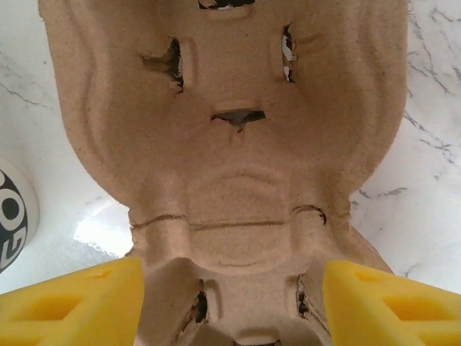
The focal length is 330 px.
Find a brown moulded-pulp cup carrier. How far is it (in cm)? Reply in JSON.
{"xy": [236, 139], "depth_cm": 12.0}
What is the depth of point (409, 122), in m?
0.156
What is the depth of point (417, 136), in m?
0.157
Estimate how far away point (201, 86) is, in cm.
13.8
